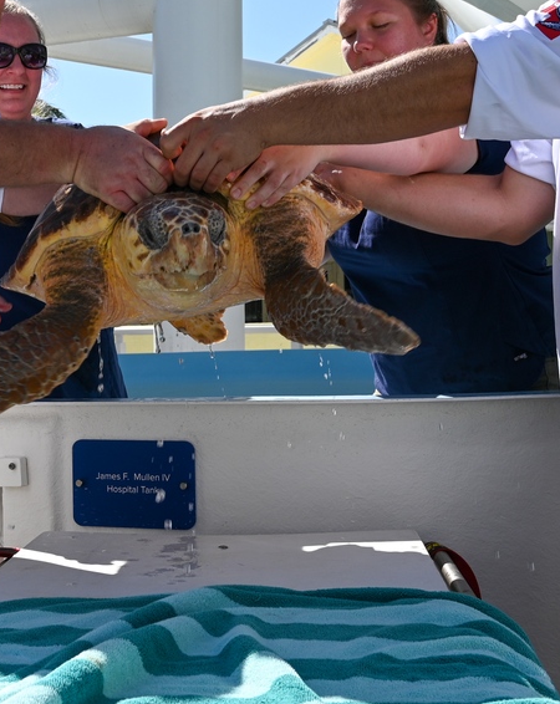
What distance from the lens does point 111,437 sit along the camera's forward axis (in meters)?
2.27

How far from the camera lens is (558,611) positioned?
2.17 m

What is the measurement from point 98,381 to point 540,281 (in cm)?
119

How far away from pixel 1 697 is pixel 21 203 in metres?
1.43

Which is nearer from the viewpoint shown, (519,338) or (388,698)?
(388,698)

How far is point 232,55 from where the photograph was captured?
20.9 feet

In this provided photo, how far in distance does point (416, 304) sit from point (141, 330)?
5759 millimetres

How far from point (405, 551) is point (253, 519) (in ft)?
1.31

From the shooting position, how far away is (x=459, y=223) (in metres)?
2.20

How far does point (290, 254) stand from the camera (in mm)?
2363

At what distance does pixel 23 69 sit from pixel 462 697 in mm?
2257

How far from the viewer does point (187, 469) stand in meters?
2.22

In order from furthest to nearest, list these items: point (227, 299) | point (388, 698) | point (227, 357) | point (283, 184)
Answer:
point (227, 357)
point (227, 299)
point (283, 184)
point (388, 698)

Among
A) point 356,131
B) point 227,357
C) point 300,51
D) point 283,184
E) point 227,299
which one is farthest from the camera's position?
point 300,51

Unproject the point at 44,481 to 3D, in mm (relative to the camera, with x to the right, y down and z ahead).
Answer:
(-526, 287, 2346)

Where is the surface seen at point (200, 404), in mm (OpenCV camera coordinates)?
(-168, 111, 2223)

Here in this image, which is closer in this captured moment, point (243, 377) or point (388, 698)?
point (388, 698)

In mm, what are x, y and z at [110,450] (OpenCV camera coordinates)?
(-367, 211, 2263)

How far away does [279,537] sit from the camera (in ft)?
7.04

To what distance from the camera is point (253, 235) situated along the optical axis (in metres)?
2.39

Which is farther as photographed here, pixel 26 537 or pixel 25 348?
pixel 26 537

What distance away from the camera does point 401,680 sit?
1.40 m

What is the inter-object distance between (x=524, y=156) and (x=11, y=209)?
1.22m
